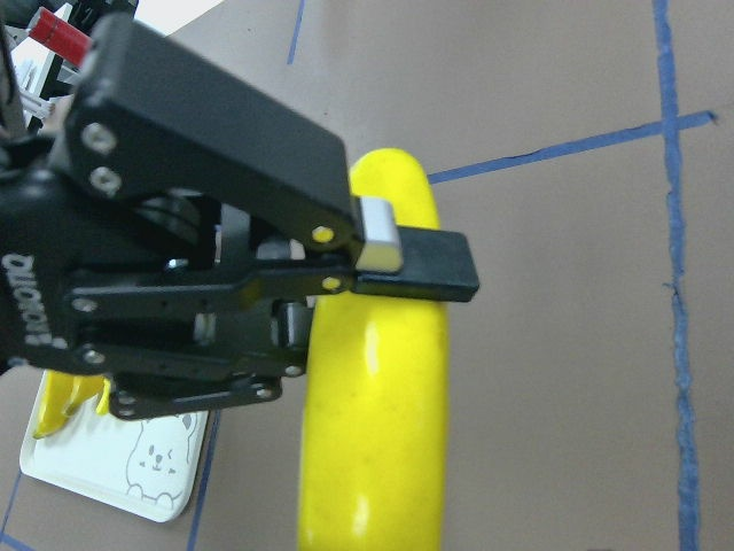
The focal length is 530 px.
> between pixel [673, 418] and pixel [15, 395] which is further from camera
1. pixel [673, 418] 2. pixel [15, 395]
2
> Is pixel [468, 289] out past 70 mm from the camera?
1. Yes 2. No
1
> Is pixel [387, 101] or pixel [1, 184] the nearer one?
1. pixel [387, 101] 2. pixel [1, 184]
2
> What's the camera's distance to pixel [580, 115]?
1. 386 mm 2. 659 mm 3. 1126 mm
1
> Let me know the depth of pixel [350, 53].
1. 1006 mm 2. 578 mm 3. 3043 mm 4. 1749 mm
2
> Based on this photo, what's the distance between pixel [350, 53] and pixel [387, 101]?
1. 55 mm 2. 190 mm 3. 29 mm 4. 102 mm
4
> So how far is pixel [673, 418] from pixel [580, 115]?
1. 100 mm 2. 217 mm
2
